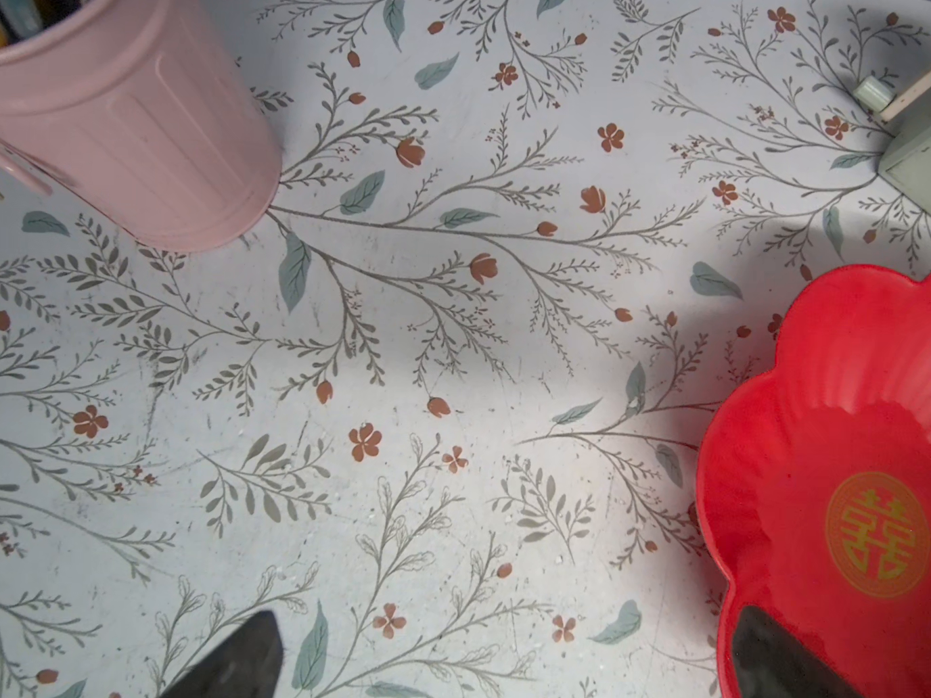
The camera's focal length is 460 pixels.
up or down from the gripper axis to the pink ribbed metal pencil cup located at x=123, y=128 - up
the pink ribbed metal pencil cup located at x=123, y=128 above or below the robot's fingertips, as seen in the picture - above
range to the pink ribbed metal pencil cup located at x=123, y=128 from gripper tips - 0.196 metres
